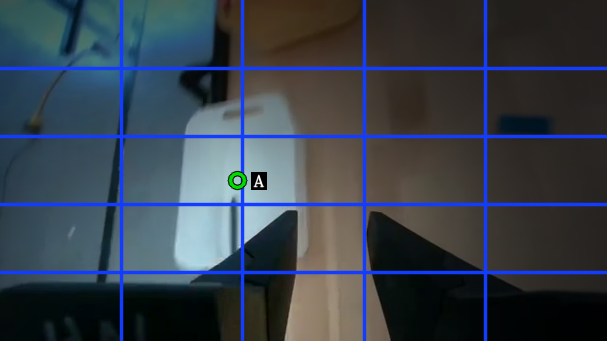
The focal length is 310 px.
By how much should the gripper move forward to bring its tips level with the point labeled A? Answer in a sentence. I'd say 12.1 inches.
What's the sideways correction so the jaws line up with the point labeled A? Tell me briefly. 4.3 inches to the left.
